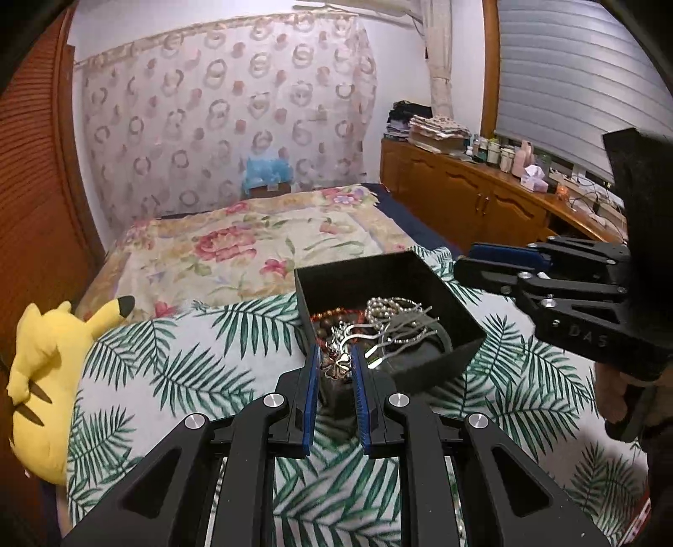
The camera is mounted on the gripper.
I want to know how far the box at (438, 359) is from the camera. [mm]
164 millimetres
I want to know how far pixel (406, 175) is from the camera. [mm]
1814 millimetres
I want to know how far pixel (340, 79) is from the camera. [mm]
1516 millimetres
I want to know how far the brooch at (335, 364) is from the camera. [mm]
203 millimetres
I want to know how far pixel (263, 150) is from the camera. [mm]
1710 millimetres
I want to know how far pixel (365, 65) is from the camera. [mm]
1484 millimetres
